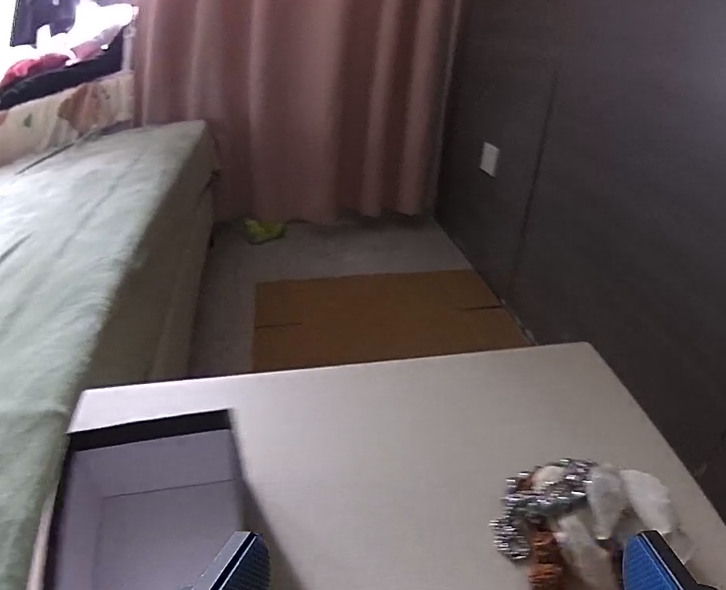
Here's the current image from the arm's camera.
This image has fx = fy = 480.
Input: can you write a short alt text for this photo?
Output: a pale tabletop with an open box and a small pile of items on it, in a bedroom with a bed and pink curtains.
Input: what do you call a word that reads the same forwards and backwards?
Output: it's called a palindrome, like 'level'.
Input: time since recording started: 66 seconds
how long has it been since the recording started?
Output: it's been 66 seconds since the recording started.
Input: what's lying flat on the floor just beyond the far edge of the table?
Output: it's a flat brown sheet that looks like cardboard.
Input: How far is the empty box @ [143, 523] from me, looking through this camera? No need to be exact.
Output: About 24cm from the camera.
Input: What's the z-distance of the surface at [597, 174] from the camera? No need to be exact.
Output: 86cm.
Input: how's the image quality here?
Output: it's a bit soft and grainy, with dim light in the room and a blown-out bright patch at the top left.
